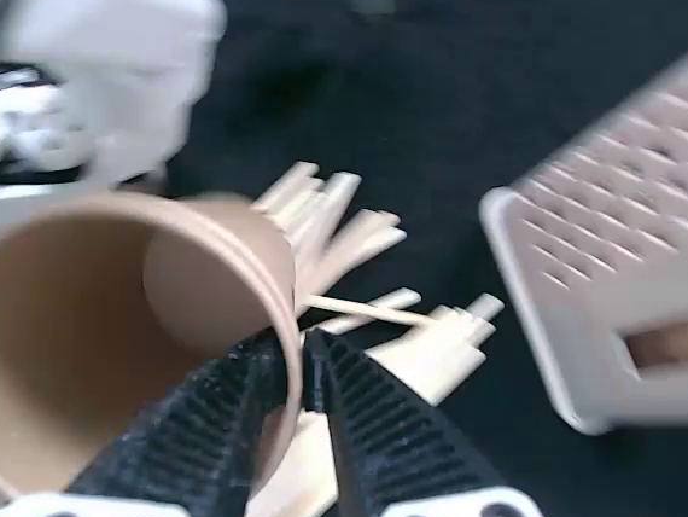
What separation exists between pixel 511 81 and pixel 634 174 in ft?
0.47

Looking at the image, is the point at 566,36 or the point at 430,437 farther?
the point at 566,36

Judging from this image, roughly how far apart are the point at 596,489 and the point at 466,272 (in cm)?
12.9

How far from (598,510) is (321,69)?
0.28 m

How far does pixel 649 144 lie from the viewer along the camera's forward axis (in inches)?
8.53

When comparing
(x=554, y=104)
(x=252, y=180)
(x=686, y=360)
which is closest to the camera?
(x=686, y=360)

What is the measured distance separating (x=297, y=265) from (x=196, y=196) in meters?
0.06

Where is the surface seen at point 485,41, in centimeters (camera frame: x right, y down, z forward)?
(8.9, -13.7, 34.8)

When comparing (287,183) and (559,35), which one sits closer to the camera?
(287,183)

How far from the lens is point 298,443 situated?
244 mm

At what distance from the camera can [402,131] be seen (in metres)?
0.31

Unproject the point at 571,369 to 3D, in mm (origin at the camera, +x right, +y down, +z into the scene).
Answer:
(114, 55, 278)

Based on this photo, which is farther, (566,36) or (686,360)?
(566,36)

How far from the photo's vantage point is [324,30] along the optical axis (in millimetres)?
312

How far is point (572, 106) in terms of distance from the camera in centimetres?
35.5

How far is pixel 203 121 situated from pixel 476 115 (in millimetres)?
160

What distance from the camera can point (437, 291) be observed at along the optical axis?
11.44 inches

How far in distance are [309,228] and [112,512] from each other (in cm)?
20.9

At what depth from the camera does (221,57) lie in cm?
28.9

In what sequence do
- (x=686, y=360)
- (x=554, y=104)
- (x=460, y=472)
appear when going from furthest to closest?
(x=554, y=104) → (x=686, y=360) → (x=460, y=472)

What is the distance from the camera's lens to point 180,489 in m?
0.08

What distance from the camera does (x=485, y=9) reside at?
356 millimetres

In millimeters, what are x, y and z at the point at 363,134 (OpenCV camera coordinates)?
(11, -69, 303)
